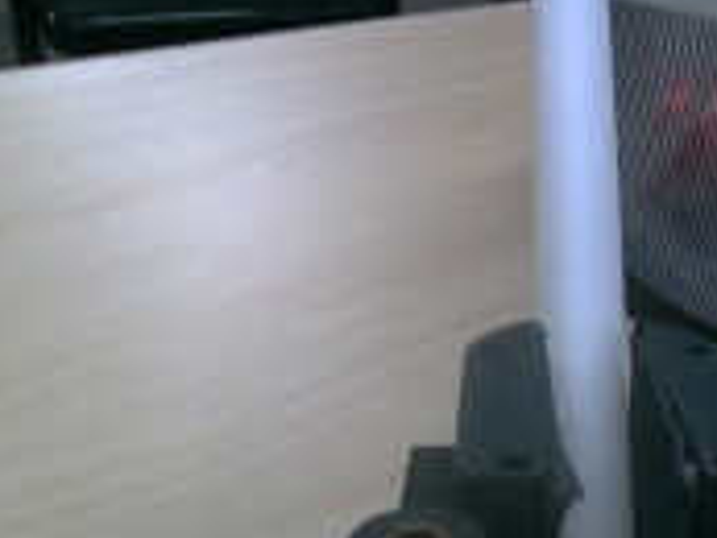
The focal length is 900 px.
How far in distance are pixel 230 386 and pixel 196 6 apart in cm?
85.1

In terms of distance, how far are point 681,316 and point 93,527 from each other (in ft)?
0.692

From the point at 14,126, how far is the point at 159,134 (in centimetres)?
5.7

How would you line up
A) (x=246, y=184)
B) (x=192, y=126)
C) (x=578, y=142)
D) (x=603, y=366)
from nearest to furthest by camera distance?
(x=603, y=366) < (x=578, y=142) < (x=246, y=184) < (x=192, y=126)

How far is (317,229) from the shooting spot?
14.44 inches

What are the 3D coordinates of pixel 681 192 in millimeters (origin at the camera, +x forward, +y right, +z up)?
(302, 112, 27)

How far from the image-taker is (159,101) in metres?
0.430

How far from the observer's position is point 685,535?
0.244ft

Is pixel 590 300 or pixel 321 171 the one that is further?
pixel 321 171

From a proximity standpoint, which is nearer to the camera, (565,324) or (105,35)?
(565,324)

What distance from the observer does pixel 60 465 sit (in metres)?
0.273

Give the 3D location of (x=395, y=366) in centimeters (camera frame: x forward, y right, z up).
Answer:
(31.1, 1.4, -3.4)

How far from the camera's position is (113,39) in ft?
3.445

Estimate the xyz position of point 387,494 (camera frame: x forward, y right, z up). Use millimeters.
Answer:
(269, 9, -68)

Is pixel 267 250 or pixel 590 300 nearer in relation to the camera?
pixel 590 300

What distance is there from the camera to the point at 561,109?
0.136 metres

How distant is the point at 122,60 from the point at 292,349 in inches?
8.14

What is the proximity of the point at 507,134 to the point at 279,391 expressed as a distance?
19.6 centimetres

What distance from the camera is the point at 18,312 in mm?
321

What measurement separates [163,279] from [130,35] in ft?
2.561

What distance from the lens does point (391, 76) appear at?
0.468 metres

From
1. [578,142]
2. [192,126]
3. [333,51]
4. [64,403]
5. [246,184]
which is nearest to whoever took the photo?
[578,142]

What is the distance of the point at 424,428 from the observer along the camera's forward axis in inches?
11.41
